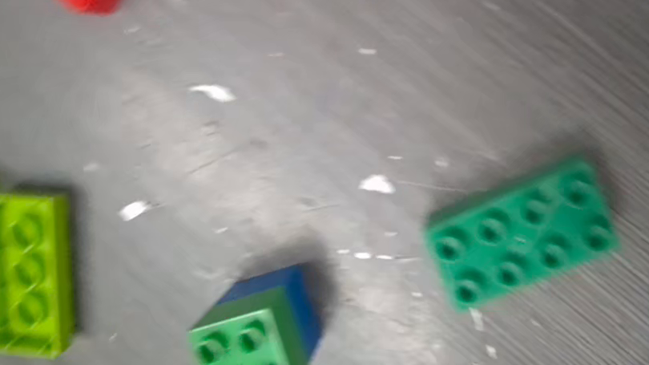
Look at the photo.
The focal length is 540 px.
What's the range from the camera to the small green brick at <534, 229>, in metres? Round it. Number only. 0.19
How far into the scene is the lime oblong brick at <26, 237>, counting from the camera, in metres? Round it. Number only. 0.23
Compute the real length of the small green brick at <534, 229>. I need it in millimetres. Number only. 62
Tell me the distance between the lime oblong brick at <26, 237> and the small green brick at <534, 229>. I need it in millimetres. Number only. 211
